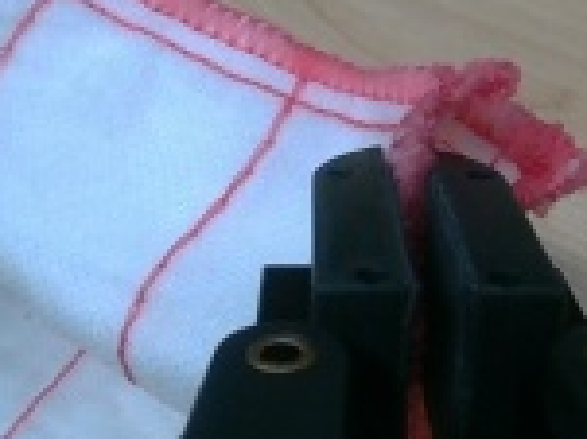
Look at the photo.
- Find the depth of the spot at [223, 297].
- 107mm.
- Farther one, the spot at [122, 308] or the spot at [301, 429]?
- The spot at [122, 308].
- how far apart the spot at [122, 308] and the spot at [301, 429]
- 57mm.
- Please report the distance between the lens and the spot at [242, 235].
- 108mm.
